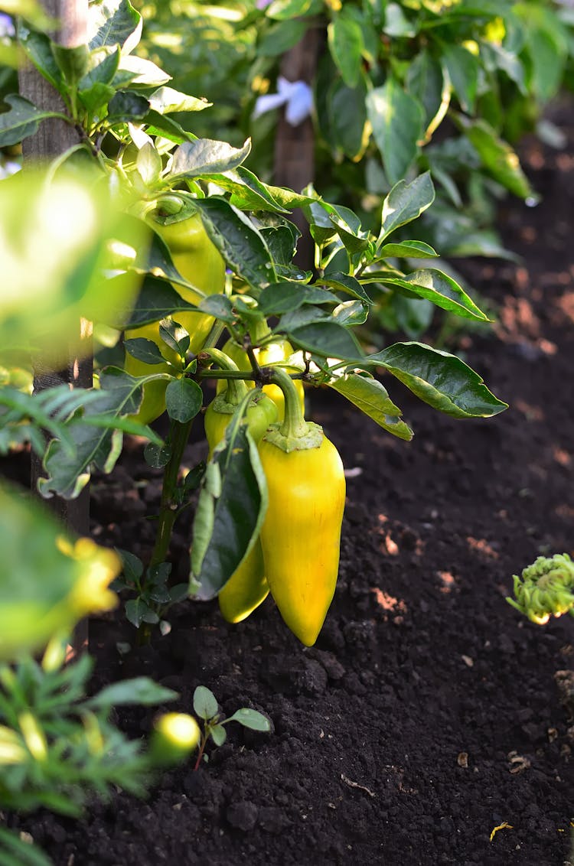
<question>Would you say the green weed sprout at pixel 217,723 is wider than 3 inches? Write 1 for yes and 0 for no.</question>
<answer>0</answer>
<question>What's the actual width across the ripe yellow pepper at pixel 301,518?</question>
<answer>1.6 inches</answer>
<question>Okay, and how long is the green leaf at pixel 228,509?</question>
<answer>3.8 inches</answer>
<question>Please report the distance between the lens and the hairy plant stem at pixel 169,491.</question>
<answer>29.3 inches</answer>
